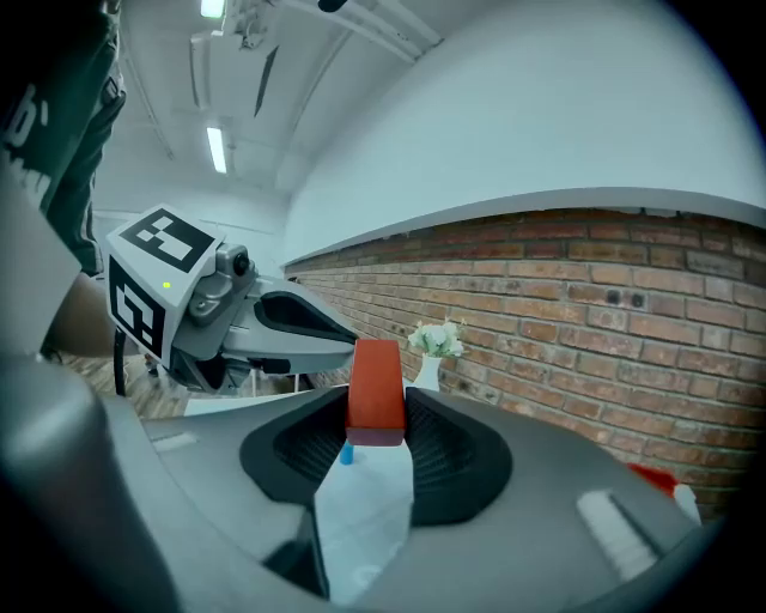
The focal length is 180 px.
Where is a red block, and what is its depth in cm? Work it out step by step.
Location: (374, 376)
Endpoints: (348, 392), (402, 392)
Apparent span = 402 - 348 = 54 px
Actual span: about 3.0 cm
Distance from the camera = focal length * actual span / apparent span = 180 * 3.0 / 54 = 10.0 cm
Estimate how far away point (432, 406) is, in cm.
7.5
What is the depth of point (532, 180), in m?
0.321
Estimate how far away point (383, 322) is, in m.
0.944
